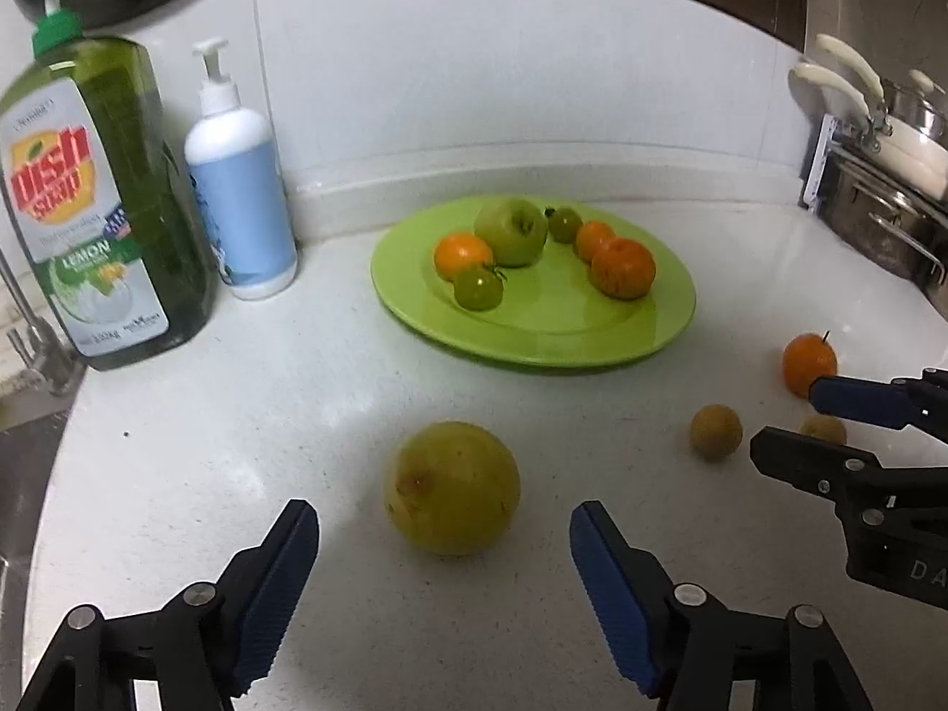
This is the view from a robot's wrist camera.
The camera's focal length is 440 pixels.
Input: For grasp planning, which is the physically smaller object: the yellow-green fruit at column 454, row 480 or the green tomato at column 478, row 287?
Output: The green tomato
Input: Which vertical direction in the frame gets the yellow-green fruit at column 454, row 480 over to the green tomato at column 478, row 287?
Output: Up
Input: Relative to the lime green plate at column 550, row 320, how far left/right, up/down and forward/back is the yellow-green fruit at column 454, row 480, using the camera's directions?
Output: 6.2 centimetres to the left / 7.1 centimetres down / 12.3 centimetres back
Input: Okay, so there's the yellow-green fruit at column 454, row 480. Is the green tomato at column 478, row 287 farther from the camera than that, or closer?
Output: Farther
